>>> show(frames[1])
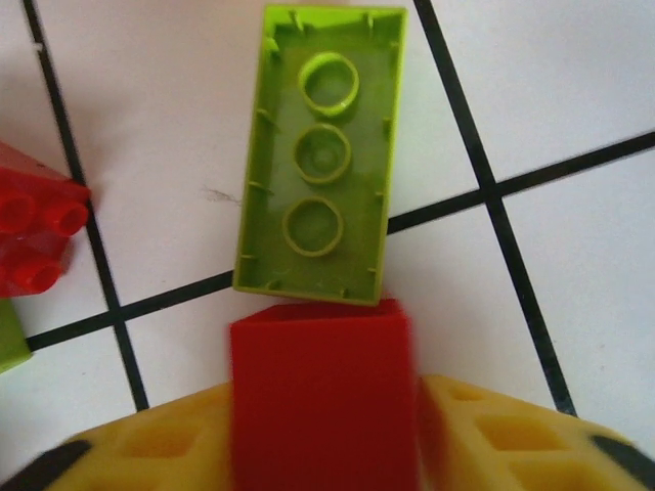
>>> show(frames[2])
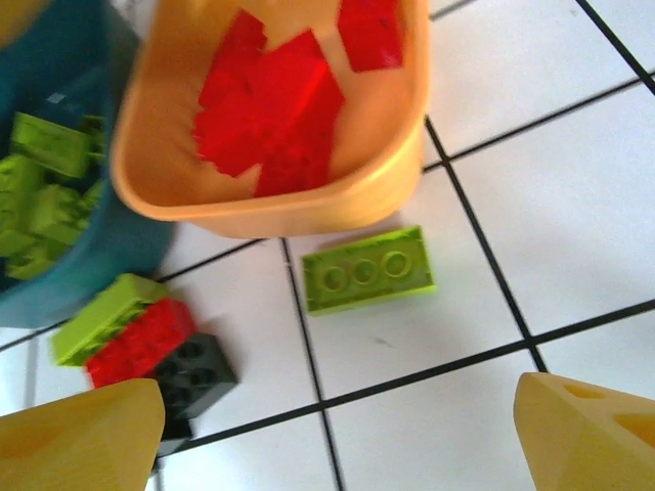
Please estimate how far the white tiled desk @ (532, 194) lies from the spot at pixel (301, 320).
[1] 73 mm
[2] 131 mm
[2]
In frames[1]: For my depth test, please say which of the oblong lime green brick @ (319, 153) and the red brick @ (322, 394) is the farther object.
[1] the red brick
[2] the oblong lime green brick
[2]
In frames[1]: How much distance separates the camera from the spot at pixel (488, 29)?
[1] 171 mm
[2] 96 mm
[2]
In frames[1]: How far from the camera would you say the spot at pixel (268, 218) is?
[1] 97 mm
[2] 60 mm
[1]
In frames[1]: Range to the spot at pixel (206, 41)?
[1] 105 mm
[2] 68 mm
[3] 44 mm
[1]
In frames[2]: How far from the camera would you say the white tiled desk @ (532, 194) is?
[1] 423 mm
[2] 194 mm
[2]
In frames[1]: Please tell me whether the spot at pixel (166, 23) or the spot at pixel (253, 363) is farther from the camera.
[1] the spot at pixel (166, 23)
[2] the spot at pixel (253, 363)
[1]
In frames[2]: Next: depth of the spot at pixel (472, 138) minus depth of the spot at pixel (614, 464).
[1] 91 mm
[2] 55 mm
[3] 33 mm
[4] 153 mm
[4]
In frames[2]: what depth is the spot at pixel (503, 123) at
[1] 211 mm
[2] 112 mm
[1]
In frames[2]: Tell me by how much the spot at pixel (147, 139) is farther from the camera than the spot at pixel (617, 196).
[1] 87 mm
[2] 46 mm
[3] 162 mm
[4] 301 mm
[2]
